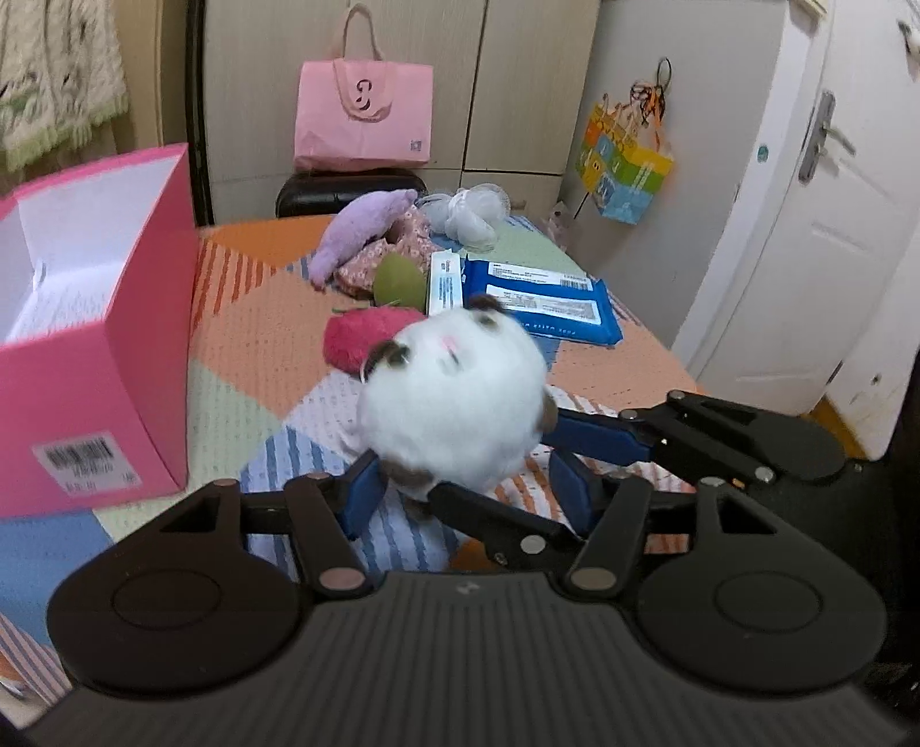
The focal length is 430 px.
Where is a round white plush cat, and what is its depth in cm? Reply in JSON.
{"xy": [453, 402], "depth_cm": 13.7}
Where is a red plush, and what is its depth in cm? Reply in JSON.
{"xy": [357, 339], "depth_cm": 24.5}
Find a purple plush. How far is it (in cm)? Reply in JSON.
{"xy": [357, 229], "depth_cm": 32.0}
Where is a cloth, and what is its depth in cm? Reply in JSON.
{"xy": [252, 321], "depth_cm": 28.8}
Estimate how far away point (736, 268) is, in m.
0.767
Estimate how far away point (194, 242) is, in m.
0.323
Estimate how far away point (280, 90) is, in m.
0.813
